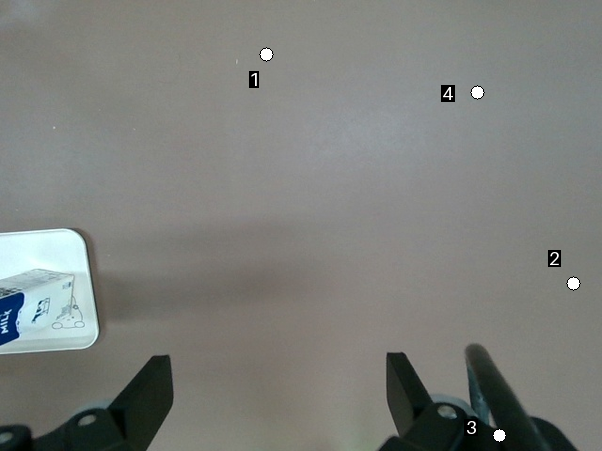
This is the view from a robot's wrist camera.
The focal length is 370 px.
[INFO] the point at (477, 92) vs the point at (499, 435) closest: The point at (499, 435)
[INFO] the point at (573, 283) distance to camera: 63.1 cm
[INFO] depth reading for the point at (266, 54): 58.5 cm
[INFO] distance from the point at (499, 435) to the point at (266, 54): 60.1 cm
